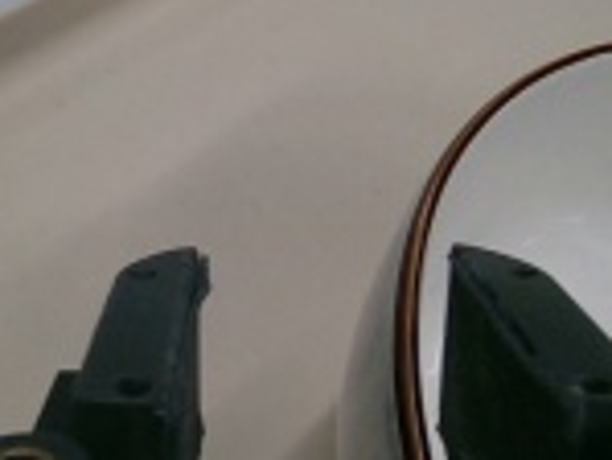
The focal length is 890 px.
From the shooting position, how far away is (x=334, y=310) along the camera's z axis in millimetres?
165

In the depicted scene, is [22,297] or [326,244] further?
[326,244]

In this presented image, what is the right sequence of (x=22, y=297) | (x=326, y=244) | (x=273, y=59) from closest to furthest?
(x=22, y=297), (x=326, y=244), (x=273, y=59)

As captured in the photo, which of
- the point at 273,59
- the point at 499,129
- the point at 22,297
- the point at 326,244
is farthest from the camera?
the point at 273,59

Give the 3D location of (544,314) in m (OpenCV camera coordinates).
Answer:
(0.021, 0.008, 0.082)

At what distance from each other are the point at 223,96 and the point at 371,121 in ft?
0.106

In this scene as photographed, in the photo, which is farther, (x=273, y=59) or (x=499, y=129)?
(x=273, y=59)

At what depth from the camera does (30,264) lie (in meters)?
0.152

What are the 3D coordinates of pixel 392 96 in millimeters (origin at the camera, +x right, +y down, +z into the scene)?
(18, -29, 199)

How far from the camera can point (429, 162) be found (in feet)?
0.631

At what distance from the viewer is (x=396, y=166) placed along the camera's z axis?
18.9 centimetres

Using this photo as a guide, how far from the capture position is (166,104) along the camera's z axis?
0.179 metres

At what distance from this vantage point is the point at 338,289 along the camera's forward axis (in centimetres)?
16.8

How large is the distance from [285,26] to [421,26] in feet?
0.112

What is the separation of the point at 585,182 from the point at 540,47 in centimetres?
10.9

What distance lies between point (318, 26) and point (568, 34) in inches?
2.64

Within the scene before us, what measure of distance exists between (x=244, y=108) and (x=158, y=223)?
0.114 feet

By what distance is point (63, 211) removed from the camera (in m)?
0.159

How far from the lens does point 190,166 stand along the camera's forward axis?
17.3 centimetres

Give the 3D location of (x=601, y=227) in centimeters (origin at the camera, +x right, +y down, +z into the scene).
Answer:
(4.1, 0.0, 13.0)

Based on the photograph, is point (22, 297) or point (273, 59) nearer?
point (22, 297)

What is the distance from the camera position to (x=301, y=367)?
15.7cm

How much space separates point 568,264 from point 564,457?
0.069m
